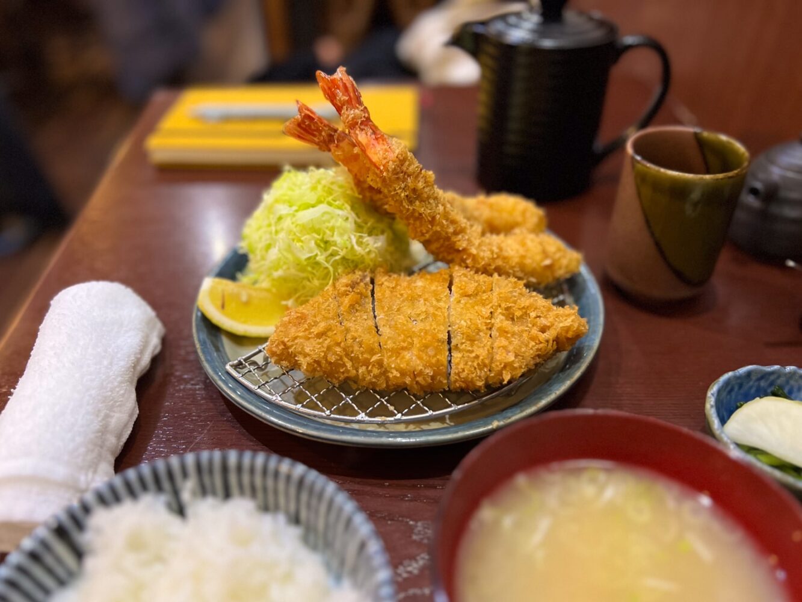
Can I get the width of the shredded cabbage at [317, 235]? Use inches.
Roughly 3.9 inches.
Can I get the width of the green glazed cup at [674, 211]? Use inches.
Roughly 2.7 inches.
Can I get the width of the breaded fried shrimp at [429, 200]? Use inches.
Roughly 1.3 inches.
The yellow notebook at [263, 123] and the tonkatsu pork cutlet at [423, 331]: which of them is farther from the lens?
The yellow notebook, by depth.
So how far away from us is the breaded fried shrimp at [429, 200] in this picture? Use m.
Around 0.449 meters.
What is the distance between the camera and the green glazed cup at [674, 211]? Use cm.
Close to 44.9 centimeters.
